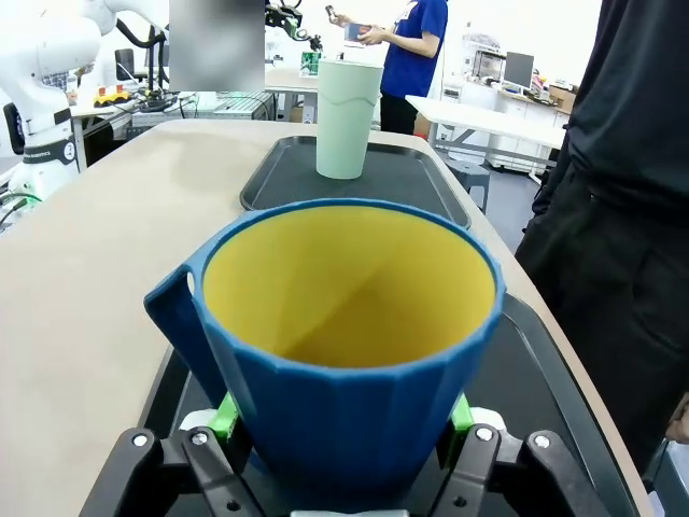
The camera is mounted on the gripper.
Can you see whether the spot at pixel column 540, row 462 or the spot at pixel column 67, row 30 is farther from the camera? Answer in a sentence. My answer is the spot at pixel column 67, row 30.
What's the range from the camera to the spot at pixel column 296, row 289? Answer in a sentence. The spot at pixel column 296, row 289 sits about 12.7 centimeters away.
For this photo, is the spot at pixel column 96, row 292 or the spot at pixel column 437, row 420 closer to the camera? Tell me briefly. The spot at pixel column 437, row 420, it seems.
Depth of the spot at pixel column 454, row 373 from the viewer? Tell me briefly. Depth: 7.4 centimeters.
